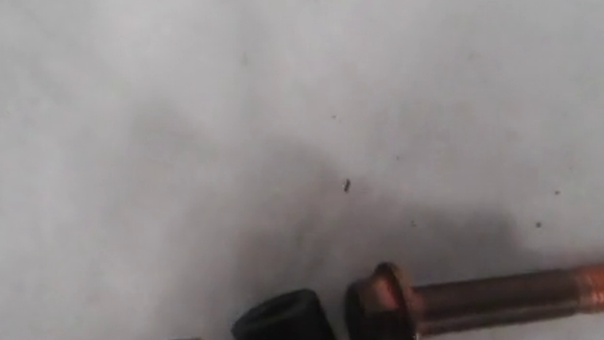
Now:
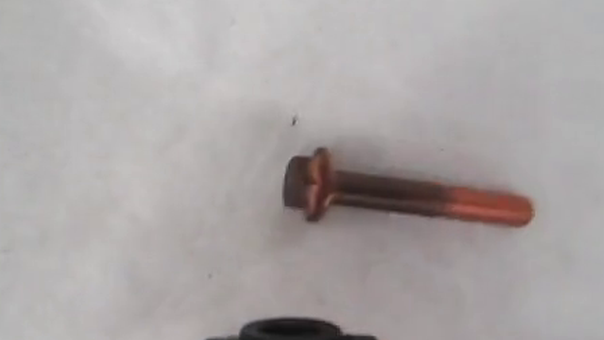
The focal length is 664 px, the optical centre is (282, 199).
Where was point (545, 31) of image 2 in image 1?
out of view
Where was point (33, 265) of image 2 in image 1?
out of view
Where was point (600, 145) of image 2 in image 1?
out of view
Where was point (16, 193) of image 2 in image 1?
out of view
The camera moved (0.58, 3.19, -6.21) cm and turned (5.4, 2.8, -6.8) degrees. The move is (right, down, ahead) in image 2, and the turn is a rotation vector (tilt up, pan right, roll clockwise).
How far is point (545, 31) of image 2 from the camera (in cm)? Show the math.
In image 1: out of view, so can't triangulate
Depth ≈ 20.5 cm
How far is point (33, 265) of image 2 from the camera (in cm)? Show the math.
In image 1: out of view, so can't triangulate
Depth ≈ 17.9 cm
